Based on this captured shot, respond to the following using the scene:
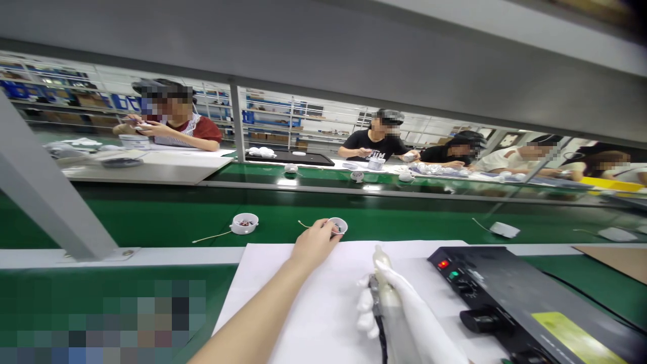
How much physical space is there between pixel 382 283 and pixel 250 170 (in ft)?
3.04

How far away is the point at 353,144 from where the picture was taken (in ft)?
4.08

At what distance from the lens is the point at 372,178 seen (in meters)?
1.07

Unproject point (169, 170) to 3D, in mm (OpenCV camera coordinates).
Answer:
(-597, -60, 617)

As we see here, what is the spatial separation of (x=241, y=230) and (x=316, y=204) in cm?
85.5

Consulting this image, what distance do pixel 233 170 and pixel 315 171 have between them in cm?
43.5

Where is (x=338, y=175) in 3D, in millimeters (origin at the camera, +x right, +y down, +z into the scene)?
(82, -44, 851)

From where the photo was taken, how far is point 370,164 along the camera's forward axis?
105.6 centimetres

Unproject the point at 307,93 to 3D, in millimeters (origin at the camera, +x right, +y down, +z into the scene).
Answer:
(-67, -527, 710)

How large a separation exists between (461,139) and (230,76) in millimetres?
1628

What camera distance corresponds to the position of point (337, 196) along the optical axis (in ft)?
4.04

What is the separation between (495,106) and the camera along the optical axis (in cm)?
77.1

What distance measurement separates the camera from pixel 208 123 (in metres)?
1.05

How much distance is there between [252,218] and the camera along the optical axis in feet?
1.25

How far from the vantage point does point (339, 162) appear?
1050mm

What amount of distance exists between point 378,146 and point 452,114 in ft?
1.62

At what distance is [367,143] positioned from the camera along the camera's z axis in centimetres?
124.3
